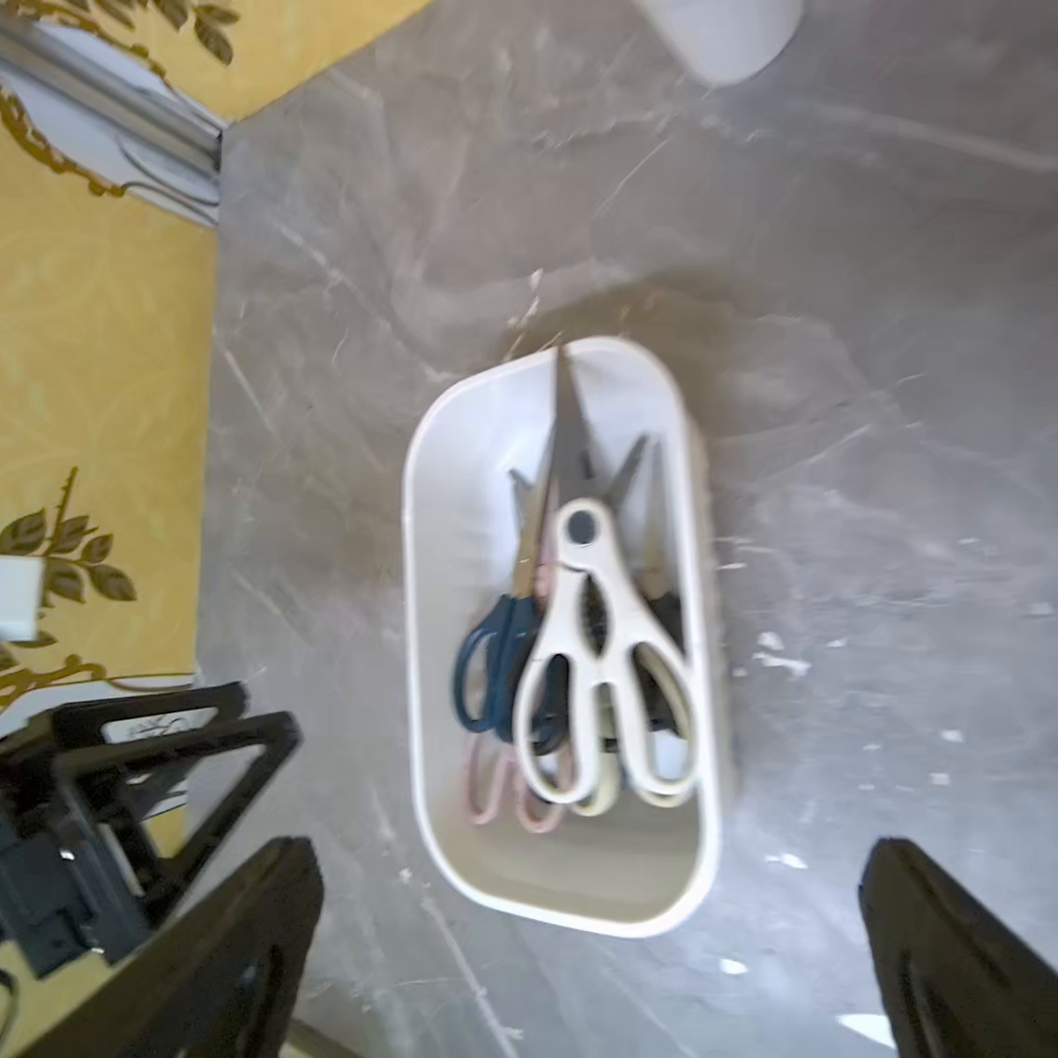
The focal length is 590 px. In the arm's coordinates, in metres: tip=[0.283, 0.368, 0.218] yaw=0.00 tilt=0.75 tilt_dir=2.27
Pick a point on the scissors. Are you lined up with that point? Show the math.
Scissors: at (603, 681)
Going straight down, the gripper lands at: (811, 687)
Error right in the image ≈ -0.081 m
Error up in the image ≈ 0.002 m
Image right, in the arm's axes = (cos(yaw), sin(yaw)) = (cos(0.00), sin(0.00)) = (1.000, 0.000)
Image up, in the arm's axes = (-sin(yaw), cos(yaw)) = (0.000, 1.000)
Move = error right * image right + error up * image up = -0.081 * (1.000, 0.000) + 0.002 * (0.000, 1.000) = (-0.081, 0.002) m
New position = tip + move = (0.283, 0.368) + (-0.081, 0.002) = (0.202, 0.370) m
Distance to move = sqrt((-0.081)^2 + 0.002^2) = 0.081 m
Lined up (within 0.02 m)? 0.081 >= 0.02, so no
